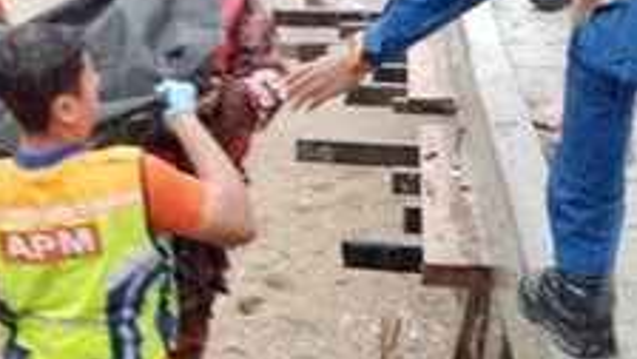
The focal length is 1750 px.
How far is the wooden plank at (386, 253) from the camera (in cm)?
525.8
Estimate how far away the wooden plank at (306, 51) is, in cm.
692.2
